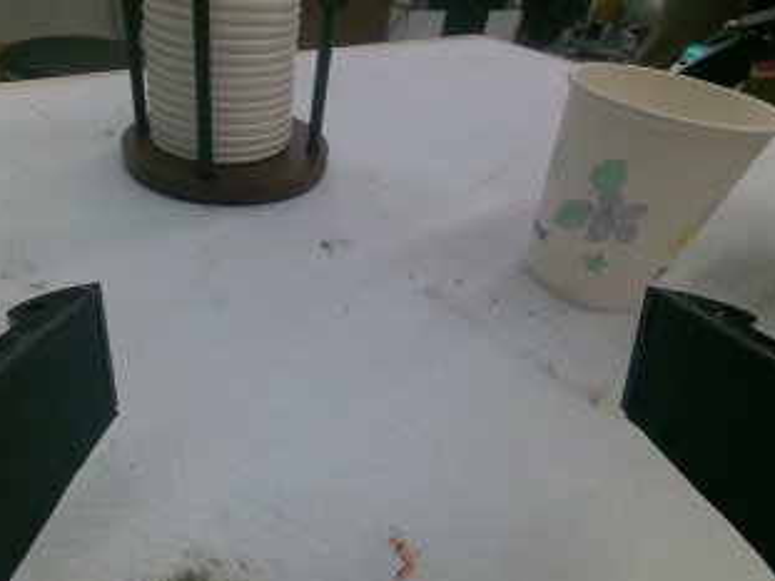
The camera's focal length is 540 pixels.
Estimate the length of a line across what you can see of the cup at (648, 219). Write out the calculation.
Actual size ≈ 9.5 cm
Edge pixels: (626, 310), (684, 77)
Apparent size = √((684 - 626)² + (310 - 77)²) = 240 px
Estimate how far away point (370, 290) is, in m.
0.210
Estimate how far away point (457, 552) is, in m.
0.128
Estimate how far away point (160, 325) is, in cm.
17.9
